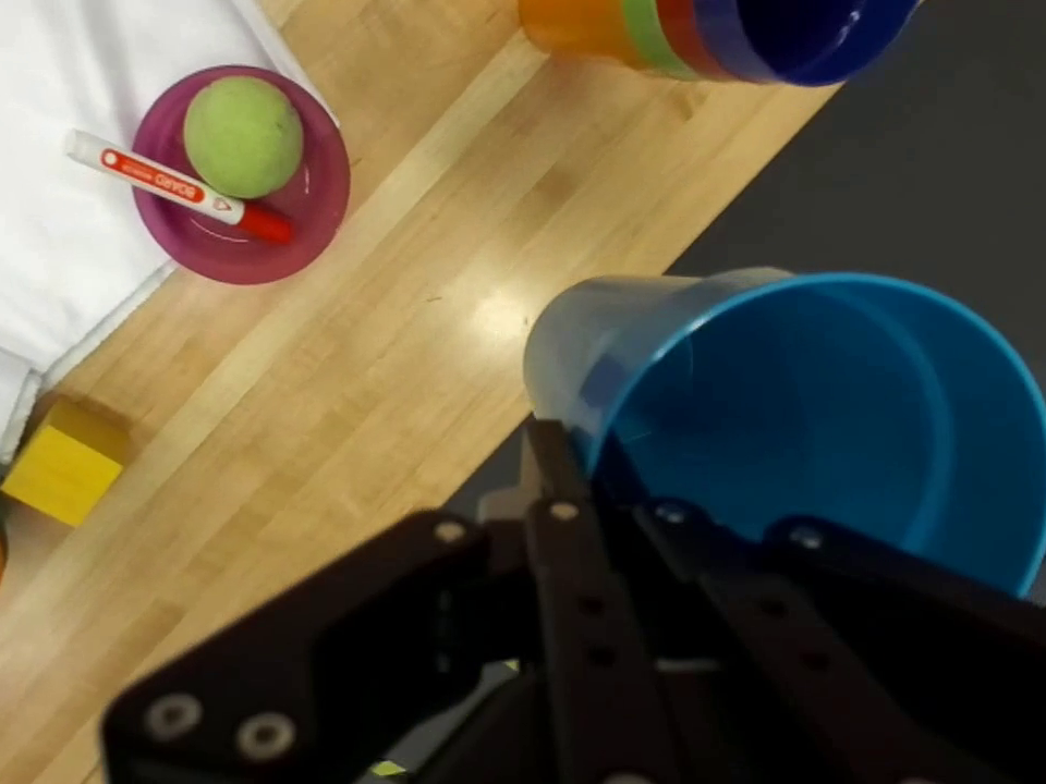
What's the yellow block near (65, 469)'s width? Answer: About 5.2 centimetres, judging by the image.
